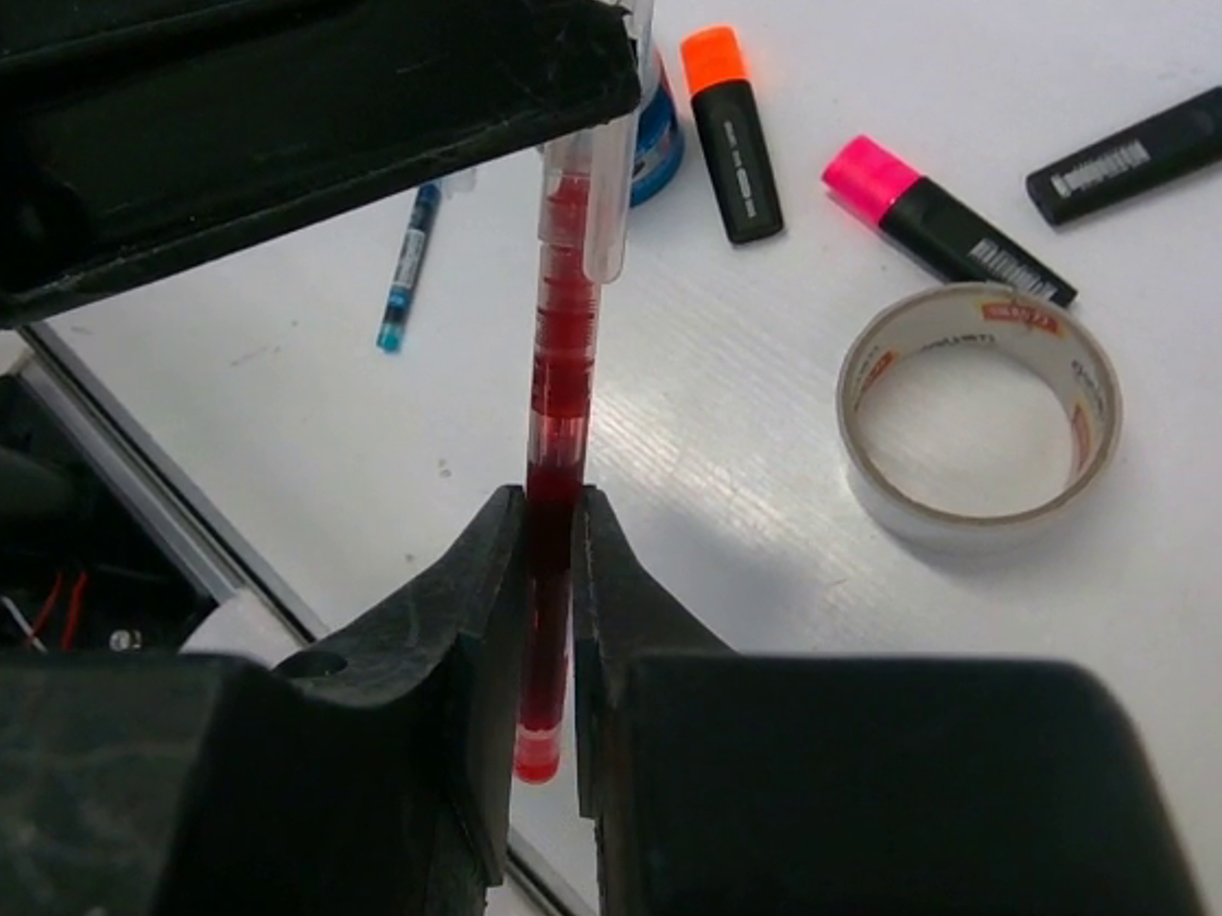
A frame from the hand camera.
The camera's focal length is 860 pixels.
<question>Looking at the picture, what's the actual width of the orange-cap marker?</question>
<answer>2.7 centimetres</answer>
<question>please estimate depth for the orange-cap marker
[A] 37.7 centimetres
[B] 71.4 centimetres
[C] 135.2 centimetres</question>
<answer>A</answer>
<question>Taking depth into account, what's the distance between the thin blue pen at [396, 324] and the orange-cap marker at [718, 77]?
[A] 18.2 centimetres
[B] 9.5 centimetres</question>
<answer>A</answer>
